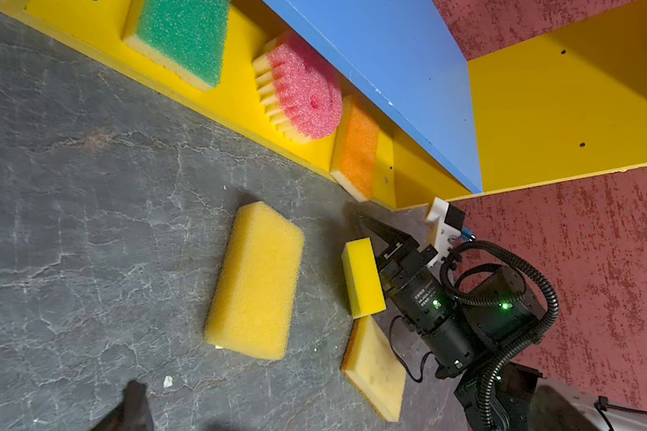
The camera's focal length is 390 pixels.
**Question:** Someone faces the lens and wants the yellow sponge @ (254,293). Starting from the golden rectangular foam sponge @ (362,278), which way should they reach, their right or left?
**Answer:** Right.

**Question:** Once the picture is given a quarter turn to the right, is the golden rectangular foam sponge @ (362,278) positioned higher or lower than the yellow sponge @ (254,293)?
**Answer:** Lower.

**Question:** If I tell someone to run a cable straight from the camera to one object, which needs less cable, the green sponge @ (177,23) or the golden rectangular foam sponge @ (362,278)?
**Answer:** The green sponge.

